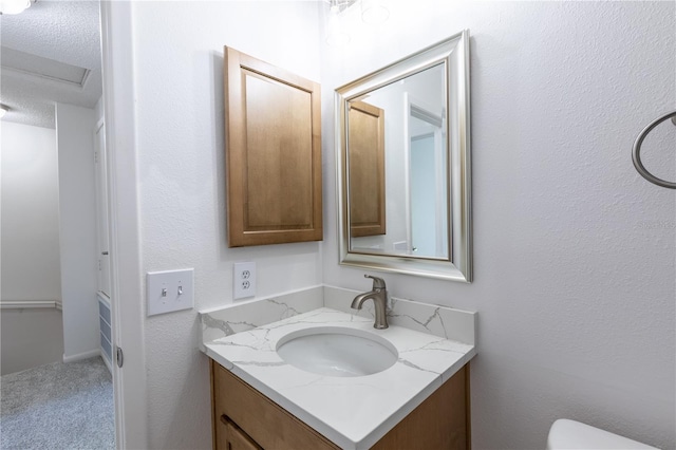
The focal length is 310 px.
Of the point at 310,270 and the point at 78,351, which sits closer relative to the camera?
the point at 310,270

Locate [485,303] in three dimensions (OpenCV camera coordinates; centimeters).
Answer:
(43, 23, 91)

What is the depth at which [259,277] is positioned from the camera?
45.1 inches

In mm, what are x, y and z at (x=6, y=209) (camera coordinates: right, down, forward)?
(-3077, -142, 2867)

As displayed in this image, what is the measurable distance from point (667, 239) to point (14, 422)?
319 cm

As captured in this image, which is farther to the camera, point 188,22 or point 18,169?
point 18,169

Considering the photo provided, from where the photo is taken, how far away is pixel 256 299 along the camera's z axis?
3.71ft

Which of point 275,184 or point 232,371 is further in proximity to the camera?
point 275,184

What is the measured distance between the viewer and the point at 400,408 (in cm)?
63

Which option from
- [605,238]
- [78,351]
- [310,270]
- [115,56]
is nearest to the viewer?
[605,238]

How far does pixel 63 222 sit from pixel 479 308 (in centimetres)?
325

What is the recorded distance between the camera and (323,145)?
134 cm

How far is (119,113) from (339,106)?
756 mm

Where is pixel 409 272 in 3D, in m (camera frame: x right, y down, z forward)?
(0.25, 0.16, 1.06)

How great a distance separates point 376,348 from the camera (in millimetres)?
1031

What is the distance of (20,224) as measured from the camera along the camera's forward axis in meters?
2.93

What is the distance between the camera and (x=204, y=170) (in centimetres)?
100

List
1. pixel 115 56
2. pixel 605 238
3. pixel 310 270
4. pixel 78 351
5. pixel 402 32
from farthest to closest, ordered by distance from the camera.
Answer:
pixel 78 351 → pixel 310 270 → pixel 402 32 → pixel 115 56 → pixel 605 238

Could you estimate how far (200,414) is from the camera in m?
1.00

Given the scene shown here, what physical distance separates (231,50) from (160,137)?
38cm

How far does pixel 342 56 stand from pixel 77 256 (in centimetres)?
291

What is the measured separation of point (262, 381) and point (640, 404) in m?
0.85

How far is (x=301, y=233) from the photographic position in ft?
4.05
